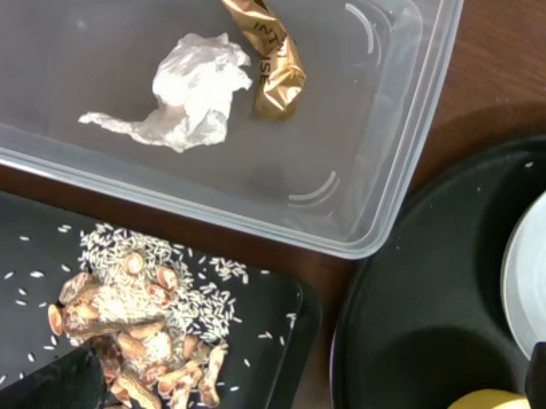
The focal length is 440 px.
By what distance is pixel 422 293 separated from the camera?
1.091ft

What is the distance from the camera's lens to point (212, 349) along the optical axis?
0.33 meters

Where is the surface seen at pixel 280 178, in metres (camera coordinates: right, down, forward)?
(0.006, -0.019, 0.326)

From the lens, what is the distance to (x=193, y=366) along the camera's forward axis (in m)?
0.33

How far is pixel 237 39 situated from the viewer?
320 millimetres

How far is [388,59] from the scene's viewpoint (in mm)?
320

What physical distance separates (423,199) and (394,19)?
0.448 ft

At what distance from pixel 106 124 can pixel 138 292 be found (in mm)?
120

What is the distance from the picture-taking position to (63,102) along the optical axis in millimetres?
322

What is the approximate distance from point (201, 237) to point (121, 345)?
0.10 metres

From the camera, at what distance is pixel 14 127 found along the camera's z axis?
1.058 ft

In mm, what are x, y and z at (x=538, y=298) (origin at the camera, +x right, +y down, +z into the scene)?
(218, 77, 332)

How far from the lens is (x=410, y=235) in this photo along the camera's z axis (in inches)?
12.96

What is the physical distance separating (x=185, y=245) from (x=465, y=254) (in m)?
0.22

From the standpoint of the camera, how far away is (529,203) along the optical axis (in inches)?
12.93

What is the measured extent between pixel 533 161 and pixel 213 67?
0.25 m

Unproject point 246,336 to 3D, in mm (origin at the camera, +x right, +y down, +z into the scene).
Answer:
(-19, 101, 333)

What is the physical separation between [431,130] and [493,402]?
0.686 feet
